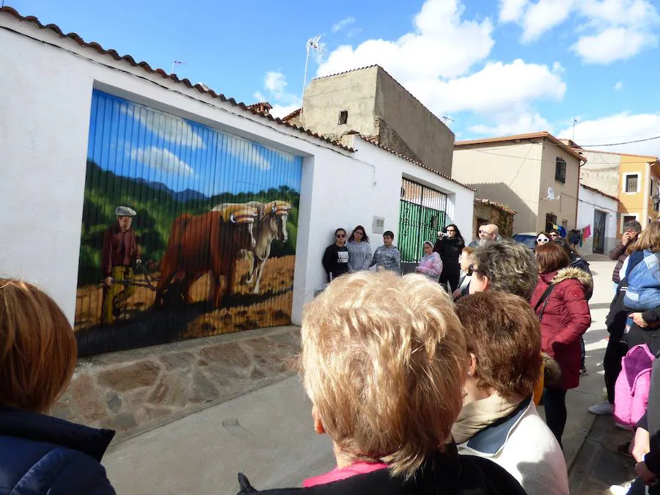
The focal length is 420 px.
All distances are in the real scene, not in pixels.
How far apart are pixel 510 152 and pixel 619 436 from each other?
55.3 ft

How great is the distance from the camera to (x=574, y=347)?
2.82 metres

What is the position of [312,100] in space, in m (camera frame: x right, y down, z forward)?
(-0.59, -4.82, 13.79)

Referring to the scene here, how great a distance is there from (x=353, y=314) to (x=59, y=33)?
430 cm

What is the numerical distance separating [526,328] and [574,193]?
22274 millimetres

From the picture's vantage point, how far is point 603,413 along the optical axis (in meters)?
3.97

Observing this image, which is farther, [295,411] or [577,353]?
[295,411]

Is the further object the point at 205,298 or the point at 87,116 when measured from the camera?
the point at 205,298

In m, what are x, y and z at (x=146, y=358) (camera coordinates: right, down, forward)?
(-1.97, 1.19, 4.51)

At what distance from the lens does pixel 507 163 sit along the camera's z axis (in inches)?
730

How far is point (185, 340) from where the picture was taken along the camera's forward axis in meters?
5.29

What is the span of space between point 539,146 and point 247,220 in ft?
52.0

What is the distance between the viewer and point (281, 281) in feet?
21.5

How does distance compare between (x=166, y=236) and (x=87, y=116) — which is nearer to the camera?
(x=87, y=116)

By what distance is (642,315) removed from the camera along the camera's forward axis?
10.1 ft

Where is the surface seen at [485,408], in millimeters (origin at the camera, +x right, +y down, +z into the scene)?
(570, 590, 1548)

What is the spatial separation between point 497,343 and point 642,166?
31331mm

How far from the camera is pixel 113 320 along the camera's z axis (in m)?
4.54

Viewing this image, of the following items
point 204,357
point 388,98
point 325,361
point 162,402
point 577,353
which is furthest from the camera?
point 388,98

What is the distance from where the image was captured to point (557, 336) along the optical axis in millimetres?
2775

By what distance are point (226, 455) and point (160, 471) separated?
49 cm

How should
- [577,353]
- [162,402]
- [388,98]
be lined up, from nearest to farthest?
[577,353] < [162,402] < [388,98]

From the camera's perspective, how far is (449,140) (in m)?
15.8
